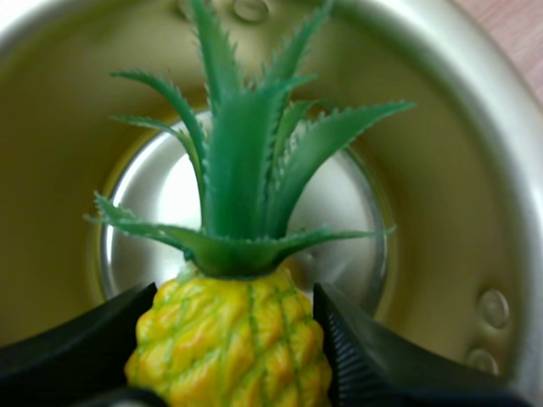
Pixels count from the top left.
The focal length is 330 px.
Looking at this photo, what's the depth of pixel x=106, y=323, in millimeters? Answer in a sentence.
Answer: The z-distance from the camera to pixel x=106, y=323 is 83 mm.
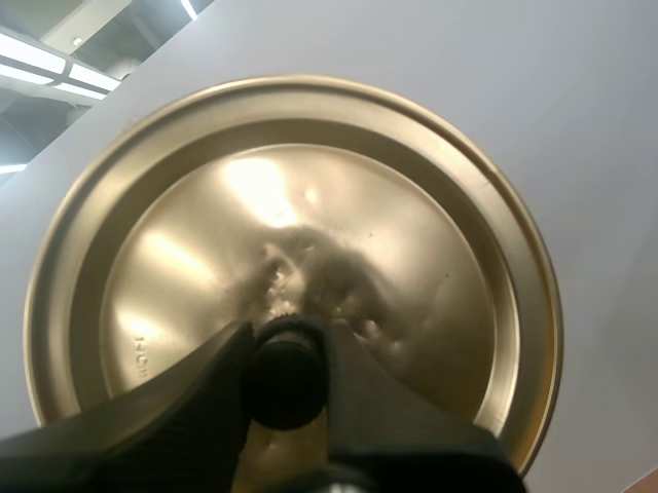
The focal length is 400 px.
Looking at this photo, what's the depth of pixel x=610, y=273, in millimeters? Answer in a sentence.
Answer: The z-distance from the camera to pixel x=610, y=273 is 462 mm.
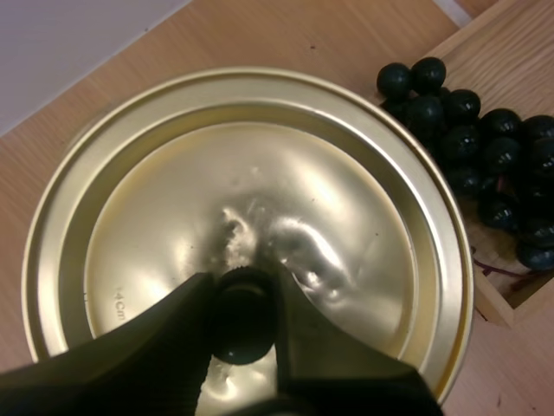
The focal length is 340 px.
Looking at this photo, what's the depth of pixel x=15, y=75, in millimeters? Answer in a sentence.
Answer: The z-distance from the camera to pixel x=15, y=75 is 248 mm.
